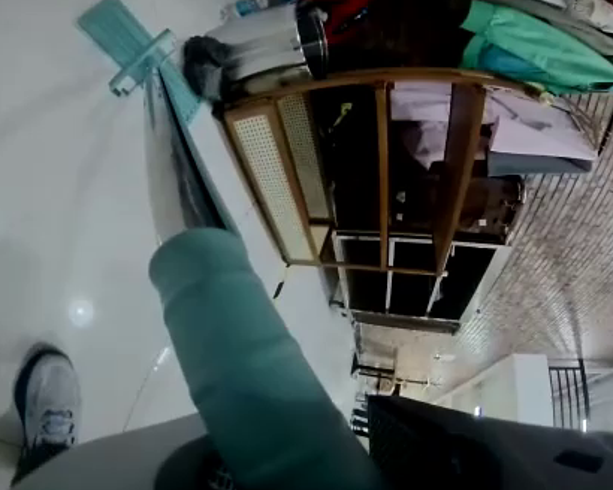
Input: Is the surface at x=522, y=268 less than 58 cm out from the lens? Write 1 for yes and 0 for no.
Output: 0
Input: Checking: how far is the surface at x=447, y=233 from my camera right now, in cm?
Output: The depth is 63.6 cm.
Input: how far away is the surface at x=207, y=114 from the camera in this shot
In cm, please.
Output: 56.9 cm, roughly.
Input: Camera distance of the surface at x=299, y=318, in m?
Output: Close to 1.259 m.
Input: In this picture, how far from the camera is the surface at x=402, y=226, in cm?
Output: It's roughly 102.2 cm from the lens.
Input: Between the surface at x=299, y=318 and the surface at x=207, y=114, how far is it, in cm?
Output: About 107.0 cm.
